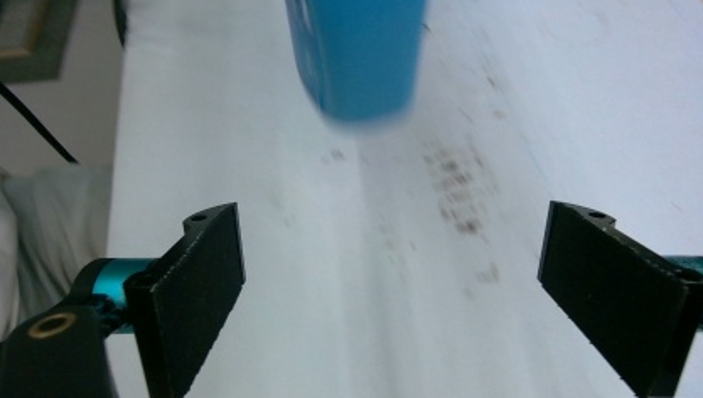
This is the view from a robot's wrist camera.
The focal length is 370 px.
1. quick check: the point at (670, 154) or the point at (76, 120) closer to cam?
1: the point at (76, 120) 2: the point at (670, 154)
2
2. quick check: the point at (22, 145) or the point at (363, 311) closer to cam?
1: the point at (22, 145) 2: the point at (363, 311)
2
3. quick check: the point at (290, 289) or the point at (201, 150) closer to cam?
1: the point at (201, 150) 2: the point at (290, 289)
2
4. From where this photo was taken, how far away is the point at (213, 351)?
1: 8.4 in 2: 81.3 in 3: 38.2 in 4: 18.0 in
1
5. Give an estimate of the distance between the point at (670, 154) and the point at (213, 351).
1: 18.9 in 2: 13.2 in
2
